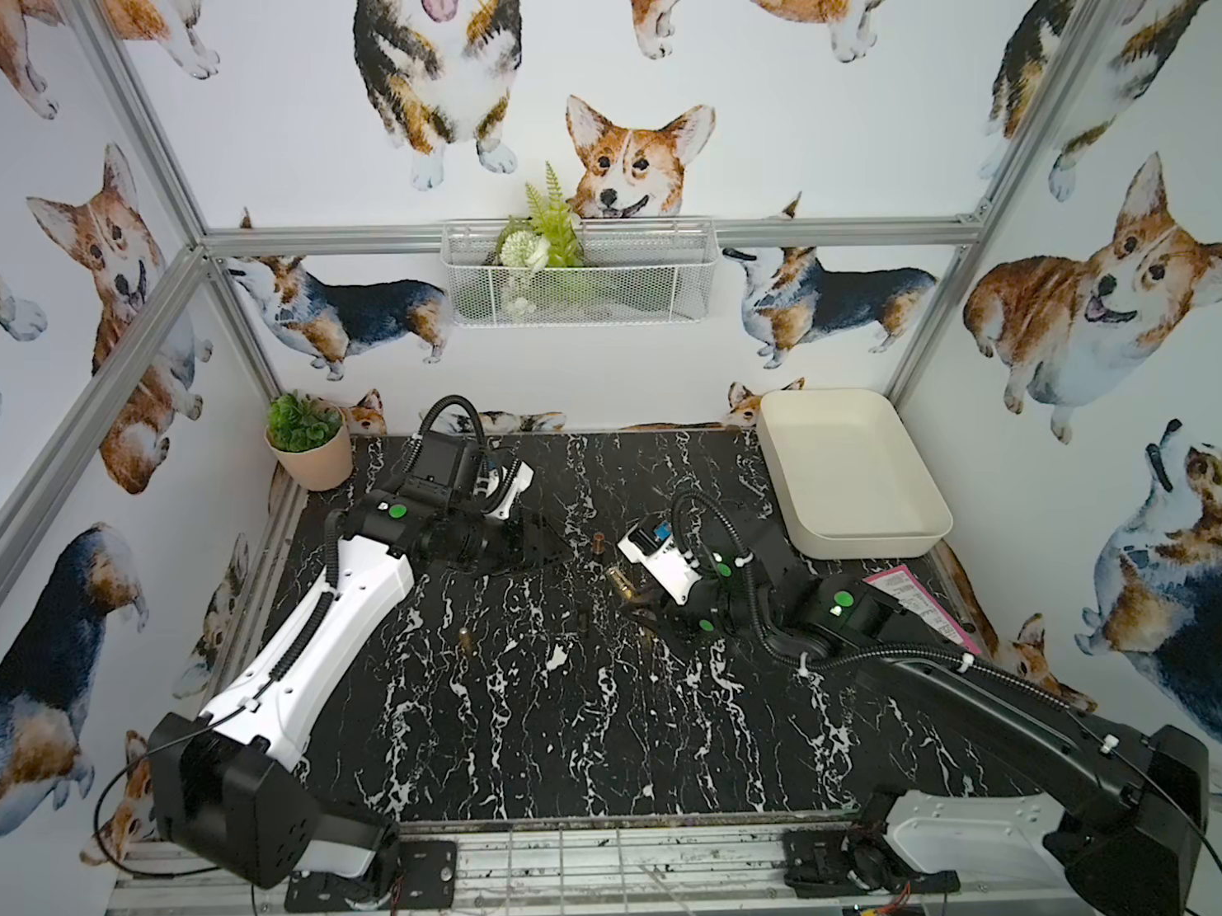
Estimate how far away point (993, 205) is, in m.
0.911
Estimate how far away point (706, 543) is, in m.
0.568
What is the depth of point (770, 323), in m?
1.101
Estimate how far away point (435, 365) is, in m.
1.149
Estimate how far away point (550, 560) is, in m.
0.696
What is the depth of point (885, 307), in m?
1.076
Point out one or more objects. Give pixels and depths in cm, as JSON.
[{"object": "cream plastic tray", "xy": [861, 507], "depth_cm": 76.9}]
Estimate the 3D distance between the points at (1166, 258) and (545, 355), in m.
0.841
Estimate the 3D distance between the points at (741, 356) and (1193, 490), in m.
0.635
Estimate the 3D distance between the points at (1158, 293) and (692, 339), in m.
0.612
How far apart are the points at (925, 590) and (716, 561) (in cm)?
64.5
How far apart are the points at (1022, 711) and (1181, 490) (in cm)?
44.9
